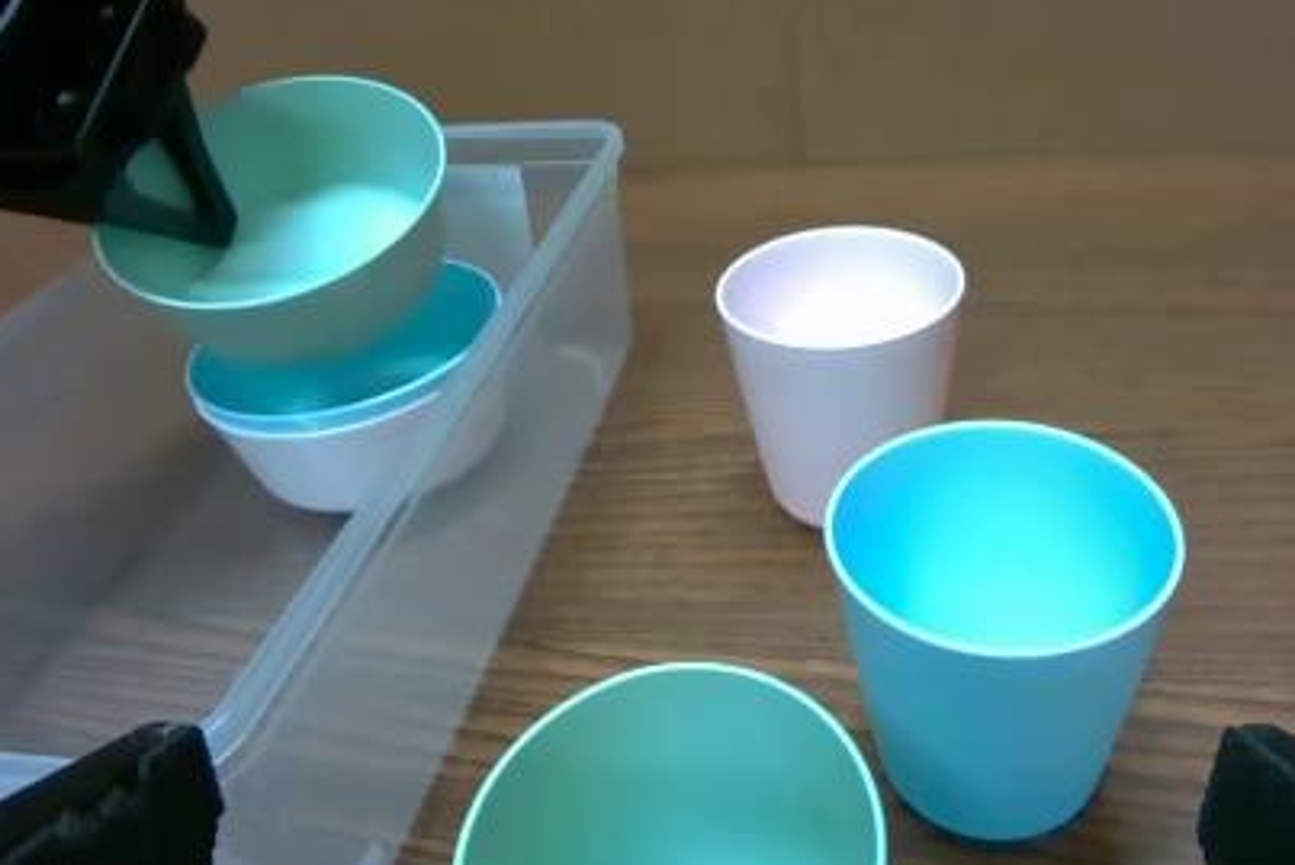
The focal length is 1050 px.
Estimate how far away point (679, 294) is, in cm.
51.2
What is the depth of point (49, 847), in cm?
7.3
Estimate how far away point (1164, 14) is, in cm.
53.1
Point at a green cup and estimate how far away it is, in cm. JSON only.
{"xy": [673, 860], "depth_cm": 23.0}
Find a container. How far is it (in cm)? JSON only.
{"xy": [20, 580], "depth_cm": 34.8}
